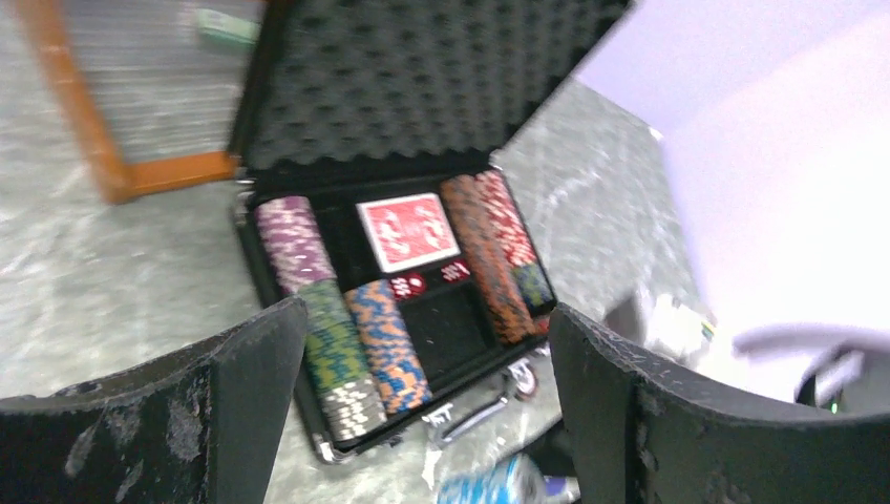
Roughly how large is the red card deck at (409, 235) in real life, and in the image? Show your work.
Actual size ~ 6.7 cm
Edges: (399, 197), (418, 266)
Size in the image = sqrt((418 - 399)**2 + (266 - 197)**2) = 72 px
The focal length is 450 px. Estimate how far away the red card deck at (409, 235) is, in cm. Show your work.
Distance from the camera = focal length * actual size / size in the image = 450 * 6.7 / 72 = 41.9 cm
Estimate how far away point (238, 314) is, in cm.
33.1
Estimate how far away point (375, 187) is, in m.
0.40
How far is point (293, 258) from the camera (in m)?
0.32
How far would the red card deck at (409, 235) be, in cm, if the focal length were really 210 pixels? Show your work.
Distance from the camera = focal length * actual size / size in the image = 210 * 6.7 / 72 = 19.5 cm
